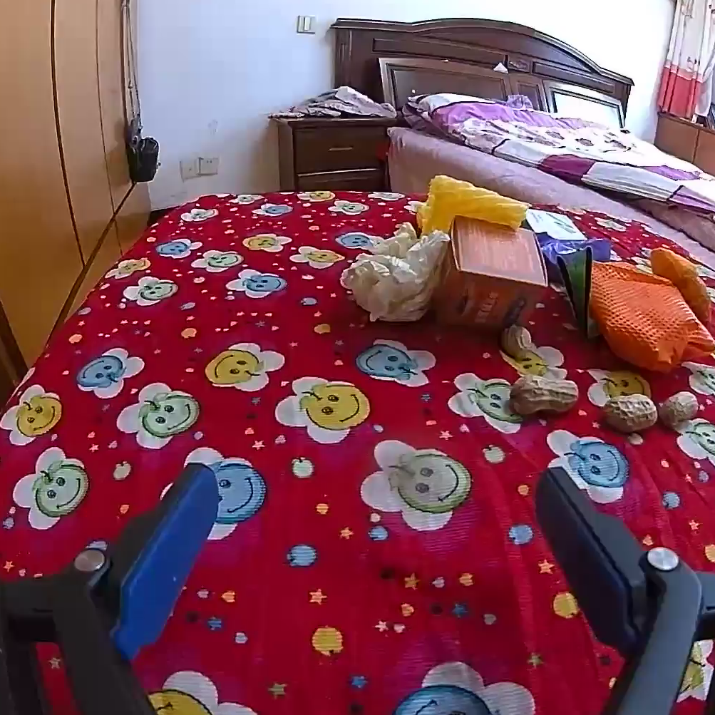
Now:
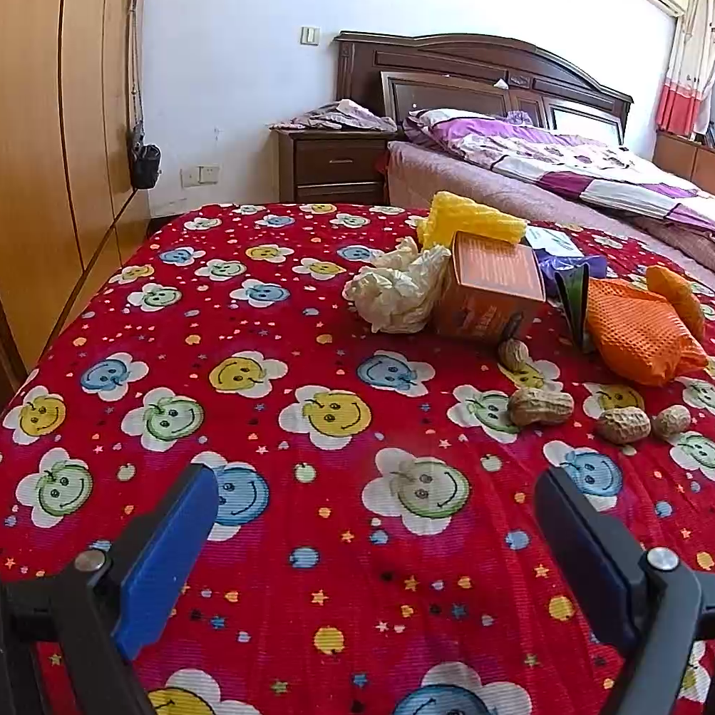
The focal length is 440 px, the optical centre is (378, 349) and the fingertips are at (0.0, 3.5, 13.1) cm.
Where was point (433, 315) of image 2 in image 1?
[433, 302]
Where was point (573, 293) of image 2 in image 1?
[576, 277]
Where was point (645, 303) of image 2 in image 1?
[650, 287]
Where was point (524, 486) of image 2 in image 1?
[527, 478]
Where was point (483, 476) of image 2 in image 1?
[485, 468]
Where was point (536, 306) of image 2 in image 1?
[538, 291]
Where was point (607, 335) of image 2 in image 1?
[612, 320]
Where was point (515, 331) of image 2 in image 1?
[518, 317]
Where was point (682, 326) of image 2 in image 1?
[688, 310]
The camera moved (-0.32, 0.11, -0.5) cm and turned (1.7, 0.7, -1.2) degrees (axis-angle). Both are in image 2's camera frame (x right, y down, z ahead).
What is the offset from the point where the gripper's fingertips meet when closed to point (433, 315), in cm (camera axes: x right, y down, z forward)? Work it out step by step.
Match in image 1: (433, 302)
Lens distortion: small
Without the rotation = (433, 302) rotated by (-1.7, -0.7, 1.2) degrees = (428, 316)
Parallax in x = 428 − 433 = -5 px, too small to triangulate
Estimated depth ≈ 23.4 cm
Right of the camera = (x − centre x) × depth ÷ focal length = (433 − 378) × 23.4 ÷ 440 = 2.9 cm
Down from the camera = (y − centre y) × depth ÷ focal length = (315 − 349) × 23.4 ÷ 440 = -1.8 cm
Offset = (right, down, depth) − fingertips = (2.9, -1.8, 23.4) − (0.0, 3.5, 13.1) = (2.9, -5.3, 10.3) cm
If I closed now, would that point be between the fingertips? no
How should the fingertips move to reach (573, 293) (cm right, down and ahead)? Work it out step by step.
Match in image 1: (576, 277)
Lens distortion: too large to triangulate
Estimated depth ≈ 23.8 cm
Right of the camera ≈ 11.4 cm
Down from the camera ≈ -3.3 cm
Offset = (right, down, depth) − fingertips = (11.4, -3.3, 23.8) − (0.0, 3.5, 13.1) = (11.4, -6.8, 10.7) cm
If I closed now, would that point be between the fingertips? no
